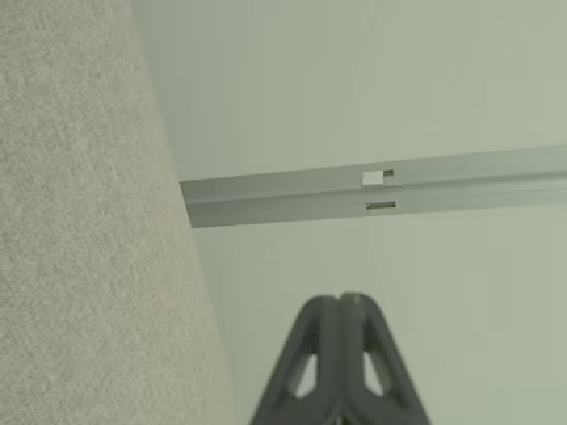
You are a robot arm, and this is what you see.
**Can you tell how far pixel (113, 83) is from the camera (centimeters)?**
34 cm

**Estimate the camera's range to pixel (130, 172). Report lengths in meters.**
0.35 m

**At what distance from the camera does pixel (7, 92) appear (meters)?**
0.25 m

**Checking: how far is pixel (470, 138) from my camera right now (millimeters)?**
712 mm

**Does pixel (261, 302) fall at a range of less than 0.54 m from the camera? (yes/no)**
no

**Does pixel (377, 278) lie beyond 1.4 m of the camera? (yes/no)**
no

